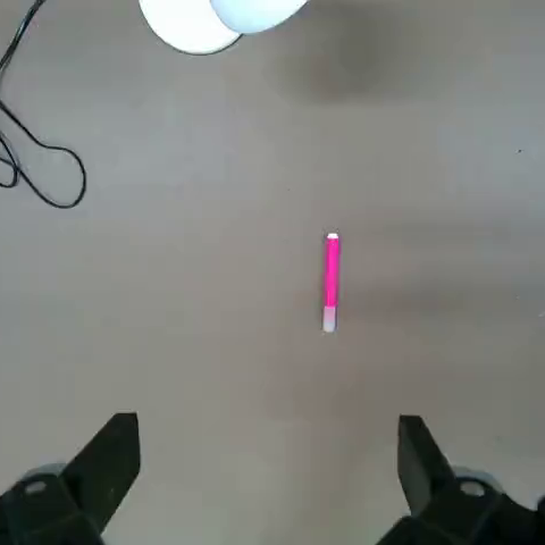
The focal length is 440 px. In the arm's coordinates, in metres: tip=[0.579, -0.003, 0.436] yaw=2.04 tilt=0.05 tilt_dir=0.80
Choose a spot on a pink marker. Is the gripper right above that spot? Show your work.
Pink marker: pixel (332, 241)
Where the gripper would land: (288, 259)
Gap right in the image ≈ 0.056 m
Gap up in the image ≈ 0.025 m
Image right, in the arm's axes = (cos(yaw), sin(yaw)) = (cos(2.04), sin(2.04)) = (-0.452, 0.892)
Image up, in the arm's axes = (-sin(yaw), cos(yaw)) = (-0.892, -0.452)
Move = gap right × image right + gap up × image up = 0.056 × (-0.452, 0.892) + 0.025 × (-0.892, -0.452) = (-0.048, 0.039) m
Target = tip + move = (0.579, -0.003) + (-0.048, 0.039) = (0.531, 0.036) m
Distance to move = √((-0.048)² + 0.039²) = 0.062 m
Lined up (within 0.02 m)? 0.062 ≥ 0.02, so no
